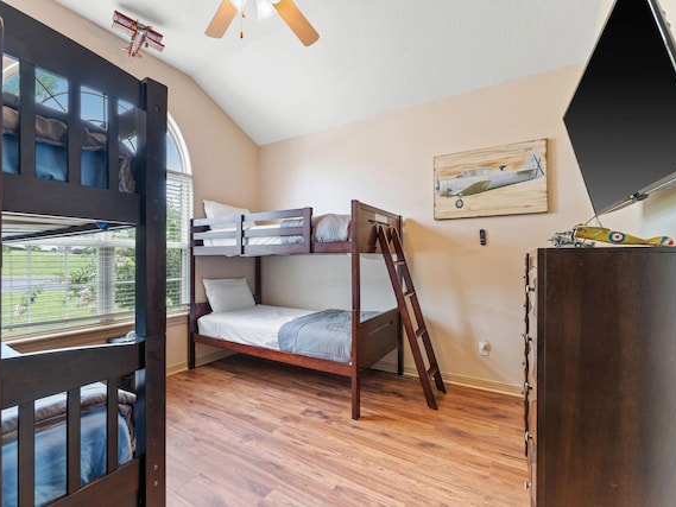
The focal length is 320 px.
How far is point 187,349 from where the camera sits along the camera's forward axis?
323cm

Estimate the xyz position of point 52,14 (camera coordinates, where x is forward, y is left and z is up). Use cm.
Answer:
(228, 212, 177)

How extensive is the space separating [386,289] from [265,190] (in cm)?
201

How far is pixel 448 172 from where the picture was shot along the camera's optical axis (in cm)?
292

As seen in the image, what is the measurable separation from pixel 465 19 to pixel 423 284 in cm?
212

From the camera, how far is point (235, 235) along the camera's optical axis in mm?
2970

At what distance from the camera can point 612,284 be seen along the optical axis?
94cm

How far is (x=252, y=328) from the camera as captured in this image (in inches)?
111

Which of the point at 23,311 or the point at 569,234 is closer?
the point at 569,234

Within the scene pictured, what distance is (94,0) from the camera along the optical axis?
227cm

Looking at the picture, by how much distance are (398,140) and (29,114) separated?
287 centimetres

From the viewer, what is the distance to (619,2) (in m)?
1.11

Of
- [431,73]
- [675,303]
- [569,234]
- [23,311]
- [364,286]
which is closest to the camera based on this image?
[675,303]

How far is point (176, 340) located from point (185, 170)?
1737 mm

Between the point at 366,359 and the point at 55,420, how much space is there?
190cm

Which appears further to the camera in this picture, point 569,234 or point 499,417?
point 499,417

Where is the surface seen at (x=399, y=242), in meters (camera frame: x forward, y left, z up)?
(2.84, -0.54, 0.10)

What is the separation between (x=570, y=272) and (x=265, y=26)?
2.83m

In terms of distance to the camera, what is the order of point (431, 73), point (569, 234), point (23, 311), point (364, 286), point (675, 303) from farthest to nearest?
point (364, 286), point (431, 73), point (23, 311), point (569, 234), point (675, 303)

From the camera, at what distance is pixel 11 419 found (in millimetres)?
818

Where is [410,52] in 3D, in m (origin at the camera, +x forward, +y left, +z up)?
(2.64, -0.59, 1.66)

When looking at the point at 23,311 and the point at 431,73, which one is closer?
the point at 23,311

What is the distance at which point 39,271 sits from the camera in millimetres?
2311
